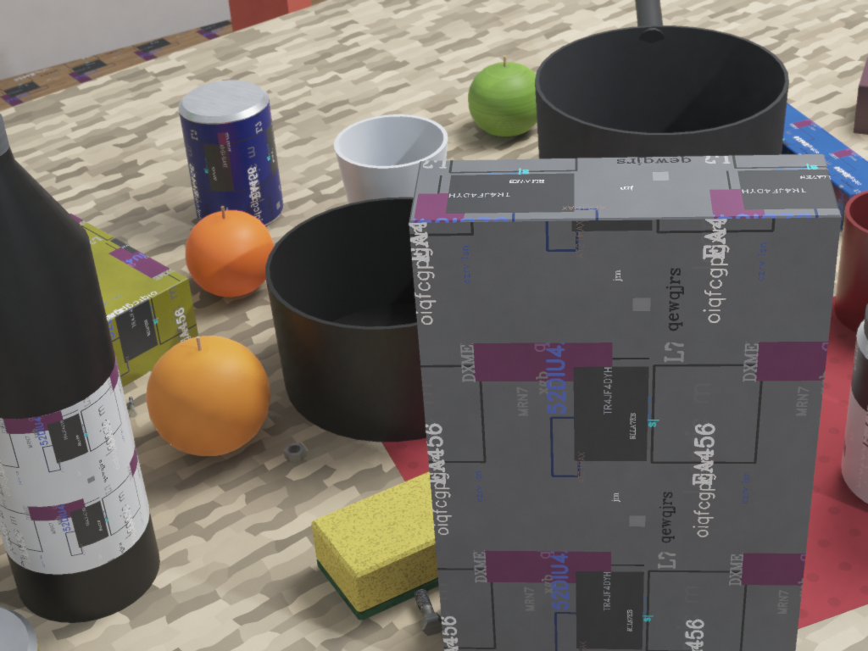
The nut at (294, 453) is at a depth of 1025 mm.
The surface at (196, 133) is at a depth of 1218 mm.
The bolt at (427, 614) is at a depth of 880 mm.
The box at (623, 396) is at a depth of 734 mm.
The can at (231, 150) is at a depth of 1221 mm.
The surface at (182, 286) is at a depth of 1105 mm.
